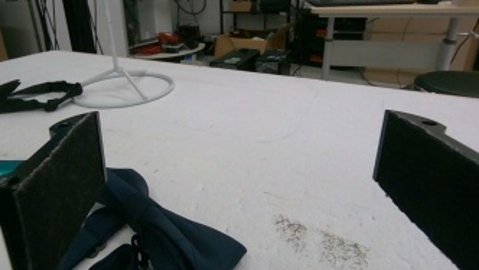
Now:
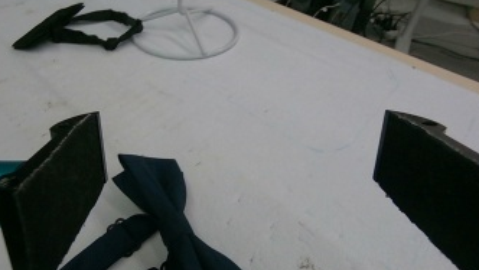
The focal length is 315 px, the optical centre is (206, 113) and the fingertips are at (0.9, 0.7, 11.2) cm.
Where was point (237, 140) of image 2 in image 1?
[190, 149]
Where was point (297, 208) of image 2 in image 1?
[260, 183]
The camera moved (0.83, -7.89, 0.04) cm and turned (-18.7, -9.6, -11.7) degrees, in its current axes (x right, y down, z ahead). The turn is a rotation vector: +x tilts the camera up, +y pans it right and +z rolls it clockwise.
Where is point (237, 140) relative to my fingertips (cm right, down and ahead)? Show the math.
Match in image 1: (190, 149)
Lens distortion: small
Corrected for the turn = (190, 149) rotated by (18.7, 9.6, 11.7) degrees = (247, 47)
Shift in y = 47 - 140 = -93 px
Pixels from centre = 47 - 113 = -66 px
Depth = (focal length × move down - pixels from centre × move ahead) / shift = (315 × (-7.89) - (-66) × 0.04) / (-93) = (-2485.35 - (-2.64)) / (-93) = -2482.71 / (-93) = 26.7 cm
Right of the camera = (x - centre x) × depth / focal length = (237 - 206) × 26.7 / 315 = 2.6 cm
Down from the camera = (y - centre y) × depth / focal length = (140 - 113) × 26.7 / 315 = 2.3 cm
From the fingertips = (right, down, depth) - fingertips = (2.6, 2.3, 26.7) - (0.9, 0.7, 11.2) = (1.7, 1.6, 15.5) cm
Is that point where the fingertips would close? no
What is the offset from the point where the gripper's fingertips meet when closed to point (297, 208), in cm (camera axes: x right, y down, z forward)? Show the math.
Match in image 1: (260, 183)
Lens distortion: small
Corrected for the turn = (260, 183) rotated by (18.7, 9.6, 11.7) degrees = (309, 95)
Shift in y = 95 - 208 = -113 px
Pixels from centre = 95 - 113 = -18 px
Depth = (focal length × move down - pixels from centre × move ahead) / shift = (315 × (-7.89) - (-18) × 0.04) / (-113) = (-2485.35 - (-0.72)) / (-113) = -2484.63 / (-113) = 22.0 cm
Right of the camera = (x - centre x) × depth / focal length = (297 - 206) × 22.0 / 315 = 6.4 cm
Down from the camera = (y - centre y) × depth / focal length = (208 - 113) × 22.0 / 315 = 6.6 cm
From the fingertips = (right, down, depth) - fingertips = (6.4, 6.6, 22.0) - (0.9, 0.7, 11.2) = (5.5, 5.9, 10.8) cm
Is that point where the fingertips would close? no
